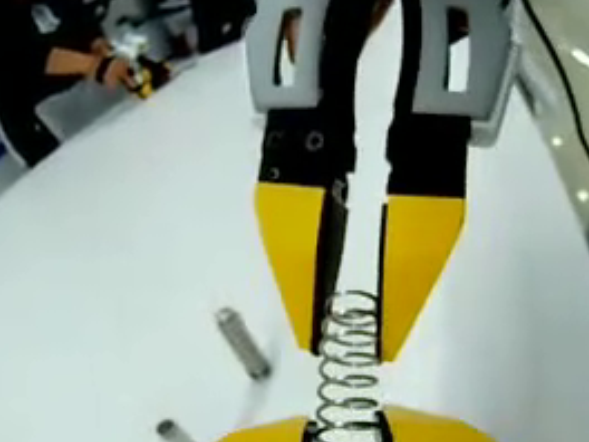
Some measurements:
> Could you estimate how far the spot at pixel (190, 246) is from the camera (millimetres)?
Roughly 488 millimetres from the viewpoint.
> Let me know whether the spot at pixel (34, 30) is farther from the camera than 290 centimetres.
no
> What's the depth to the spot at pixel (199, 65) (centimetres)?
Maybe 152.6 centimetres.
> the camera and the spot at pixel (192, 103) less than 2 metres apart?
yes
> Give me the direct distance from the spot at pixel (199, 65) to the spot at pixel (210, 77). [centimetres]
It's about 29.1 centimetres.
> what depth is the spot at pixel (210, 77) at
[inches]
50.3 inches from the camera.
